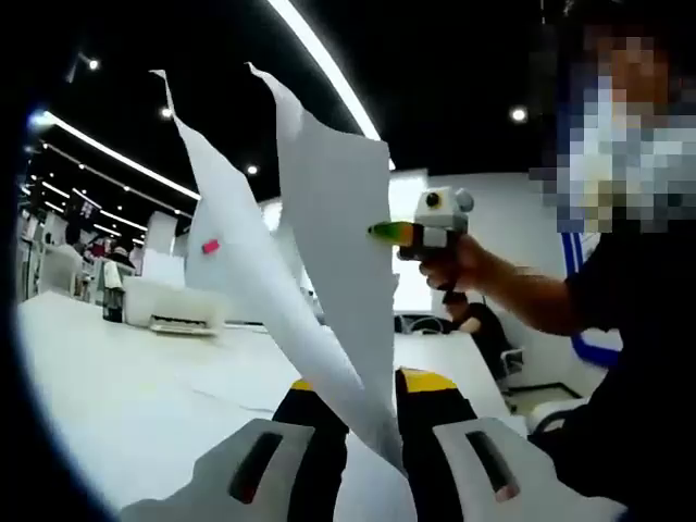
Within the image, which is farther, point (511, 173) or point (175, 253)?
point (175, 253)

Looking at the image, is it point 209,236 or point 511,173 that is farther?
point 511,173

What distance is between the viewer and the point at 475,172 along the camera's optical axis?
2.545 meters

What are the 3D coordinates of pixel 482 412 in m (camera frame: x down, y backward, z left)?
(0.208, -0.235, -0.157)

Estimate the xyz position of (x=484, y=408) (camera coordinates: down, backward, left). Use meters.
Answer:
(0.212, -0.249, -0.168)

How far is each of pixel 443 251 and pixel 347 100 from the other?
6.142 ft

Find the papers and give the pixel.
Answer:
(326, 251)

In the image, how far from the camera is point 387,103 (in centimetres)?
206.9

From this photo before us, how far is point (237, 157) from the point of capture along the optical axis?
9.339ft

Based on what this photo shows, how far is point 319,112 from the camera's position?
2239 millimetres

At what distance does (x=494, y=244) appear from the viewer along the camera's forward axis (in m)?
2.277

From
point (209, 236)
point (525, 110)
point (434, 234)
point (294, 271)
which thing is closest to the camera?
point (434, 234)

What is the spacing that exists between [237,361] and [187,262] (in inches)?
29.89

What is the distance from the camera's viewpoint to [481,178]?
2.498m

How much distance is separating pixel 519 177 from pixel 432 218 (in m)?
2.858

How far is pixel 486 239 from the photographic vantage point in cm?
232.3

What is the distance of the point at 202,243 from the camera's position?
94.5 centimetres

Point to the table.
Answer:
(120, 380)

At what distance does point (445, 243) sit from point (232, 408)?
1.118 ft
